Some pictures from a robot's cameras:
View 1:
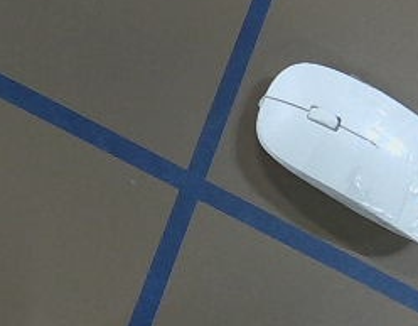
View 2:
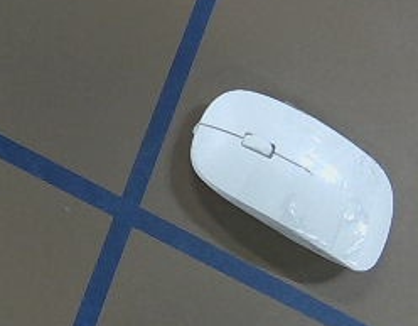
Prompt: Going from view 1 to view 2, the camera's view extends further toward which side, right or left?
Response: Right

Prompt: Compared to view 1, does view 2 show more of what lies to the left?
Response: No

